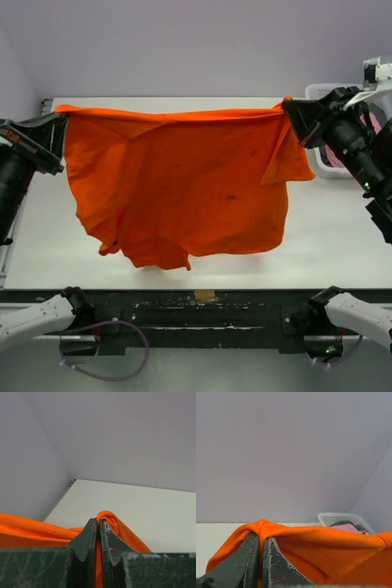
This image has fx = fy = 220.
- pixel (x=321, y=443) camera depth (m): 0.854
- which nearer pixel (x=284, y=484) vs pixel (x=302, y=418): pixel (x=302, y=418)
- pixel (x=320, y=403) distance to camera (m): 0.751
